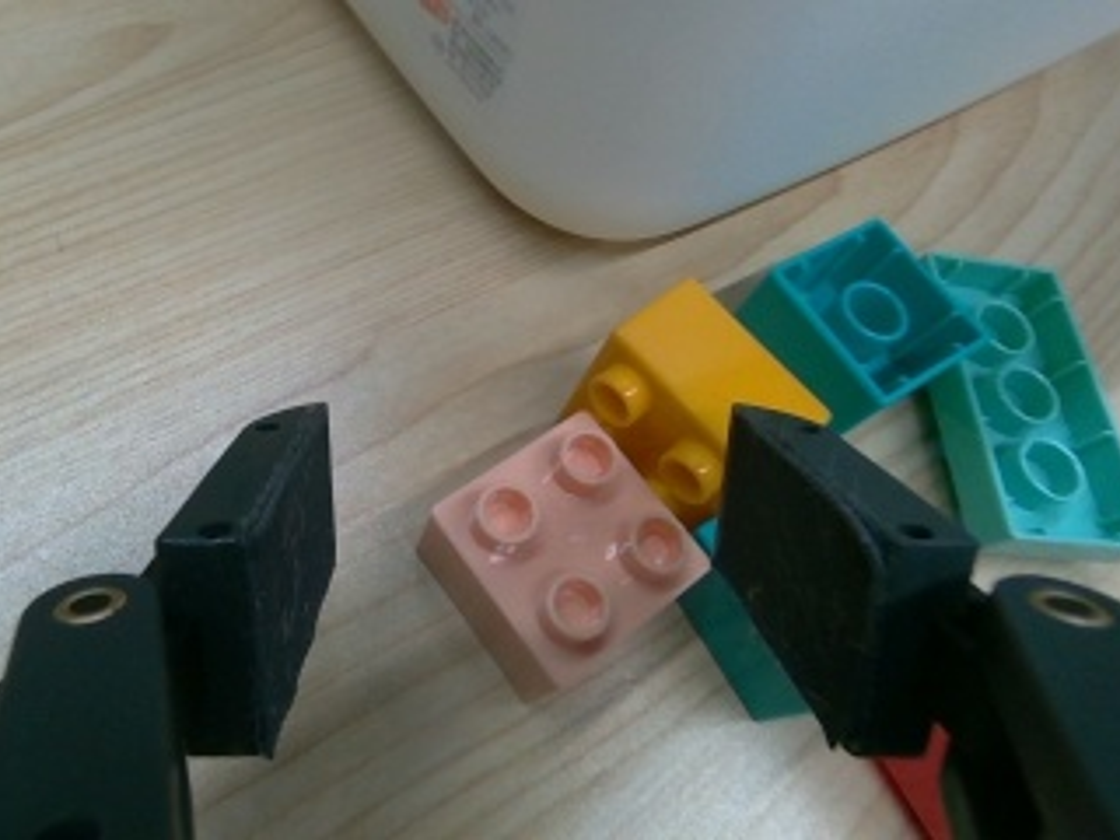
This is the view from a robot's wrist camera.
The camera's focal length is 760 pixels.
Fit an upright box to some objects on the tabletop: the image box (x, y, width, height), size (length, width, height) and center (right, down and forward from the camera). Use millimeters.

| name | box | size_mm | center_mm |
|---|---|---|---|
| pink toy brick | [420, 413, 290, 287] | [32, 31, 23] | [-1, 22, 120] |

